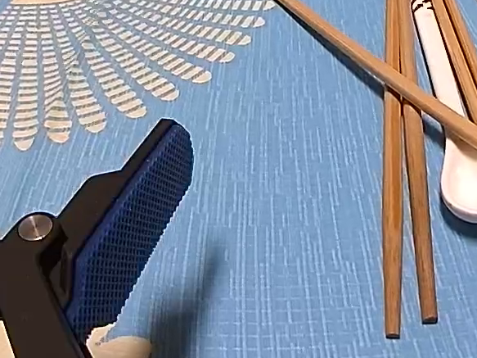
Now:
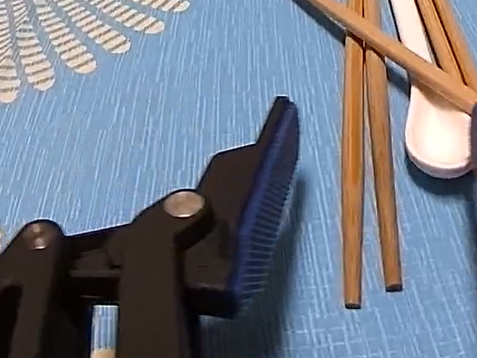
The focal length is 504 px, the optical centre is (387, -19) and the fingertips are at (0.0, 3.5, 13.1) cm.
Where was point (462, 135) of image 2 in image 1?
out of view
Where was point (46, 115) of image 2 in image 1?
[99, 156]
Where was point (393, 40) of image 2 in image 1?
[428, 95]
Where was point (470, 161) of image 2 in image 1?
out of view
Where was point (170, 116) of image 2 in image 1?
[220, 162]
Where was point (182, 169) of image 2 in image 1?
[232, 212]
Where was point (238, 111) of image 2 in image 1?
[285, 160]
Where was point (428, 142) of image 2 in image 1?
[461, 190]
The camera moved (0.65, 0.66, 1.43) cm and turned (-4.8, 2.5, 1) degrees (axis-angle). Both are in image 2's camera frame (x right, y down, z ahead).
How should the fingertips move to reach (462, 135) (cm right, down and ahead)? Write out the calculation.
Match in image 1: out of view, so can't triangulate
Estimated depth: about 14.5 cm
Right of the camera: about 2.3 cm
Down from the camera: about 4.6 cm
From the fingertips = (right, down, depth) - fingertips = (2.3, 4.6, 14.5) - (0.0, 3.5, 13.1) = (2.3, 1.1, 1.4) cm
Between the fingers? maybe
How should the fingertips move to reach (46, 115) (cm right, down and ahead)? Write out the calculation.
Match in image 1: (99, 156)
Lens distortion: too large to triangulate
Estimated depth: about 14.2 cm
Right of the camera: about -11.9 cm
Down from the camera: about 4.6 cm
From the fingertips = (right, down, depth) - fingertips = (-11.9, 4.6, 14.2) - (0.0, 3.5, 13.1) = (-11.9, 1.1, 1.1) cm
Between the fingers? no
